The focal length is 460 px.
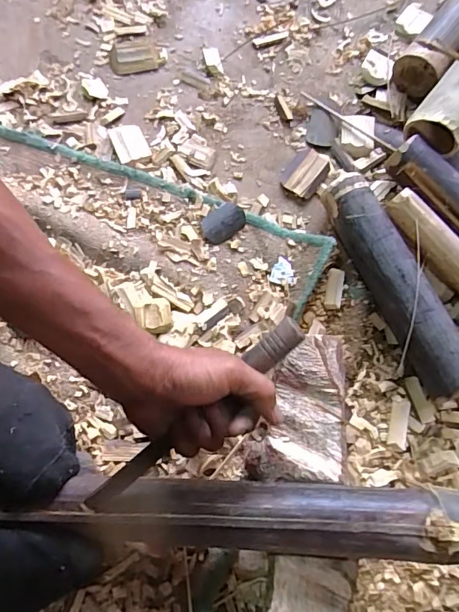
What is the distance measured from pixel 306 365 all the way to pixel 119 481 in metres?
0.200

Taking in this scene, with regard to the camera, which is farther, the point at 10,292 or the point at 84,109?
the point at 84,109

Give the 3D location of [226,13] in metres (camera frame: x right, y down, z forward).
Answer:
(-0.004, -0.424, 0.645)

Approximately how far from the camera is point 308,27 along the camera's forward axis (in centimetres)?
63.6

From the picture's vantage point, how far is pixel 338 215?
522mm

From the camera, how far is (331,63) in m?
0.625

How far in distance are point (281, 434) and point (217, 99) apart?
43.3 cm

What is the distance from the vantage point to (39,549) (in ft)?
1.293

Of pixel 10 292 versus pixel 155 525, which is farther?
pixel 155 525

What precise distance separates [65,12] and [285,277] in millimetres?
489

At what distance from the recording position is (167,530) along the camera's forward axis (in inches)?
15.45

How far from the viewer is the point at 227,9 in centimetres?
64.9

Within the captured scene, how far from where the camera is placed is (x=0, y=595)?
387mm

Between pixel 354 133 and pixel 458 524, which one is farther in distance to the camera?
pixel 354 133

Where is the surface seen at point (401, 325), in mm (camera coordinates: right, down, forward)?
(185, 20, 495)

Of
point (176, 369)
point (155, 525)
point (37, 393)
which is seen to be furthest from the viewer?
point (37, 393)

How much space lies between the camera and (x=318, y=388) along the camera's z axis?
44.7cm

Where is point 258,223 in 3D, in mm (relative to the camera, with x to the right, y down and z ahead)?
(35, -101, 547)

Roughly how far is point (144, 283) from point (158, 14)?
1.315 ft

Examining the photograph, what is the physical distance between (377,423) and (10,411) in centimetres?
37.6

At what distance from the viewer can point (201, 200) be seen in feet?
1.819

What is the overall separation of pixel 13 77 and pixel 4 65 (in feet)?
0.075

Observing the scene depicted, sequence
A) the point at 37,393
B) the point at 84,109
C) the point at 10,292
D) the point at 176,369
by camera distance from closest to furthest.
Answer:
the point at 10,292 → the point at 176,369 → the point at 37,393 → the point at 84,109
